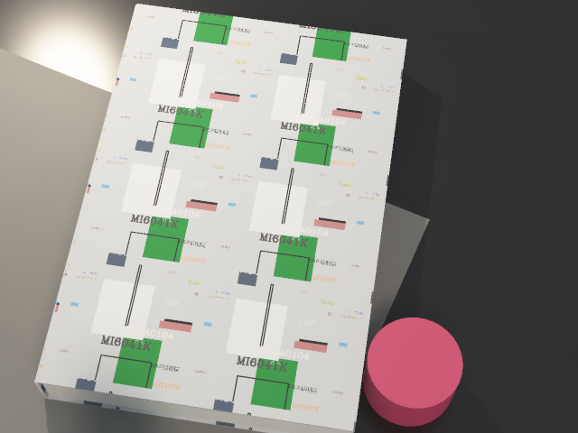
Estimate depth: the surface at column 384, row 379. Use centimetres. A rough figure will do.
around 58 centimeters

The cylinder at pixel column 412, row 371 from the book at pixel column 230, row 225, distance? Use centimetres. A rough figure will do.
around 13 centimeters

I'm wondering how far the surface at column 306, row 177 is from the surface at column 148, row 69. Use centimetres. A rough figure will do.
around 12 centimeters

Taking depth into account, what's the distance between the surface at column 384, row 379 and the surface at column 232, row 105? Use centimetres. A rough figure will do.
around 19 centimeters

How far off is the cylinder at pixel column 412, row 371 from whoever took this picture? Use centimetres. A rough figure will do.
around 59 centimeters

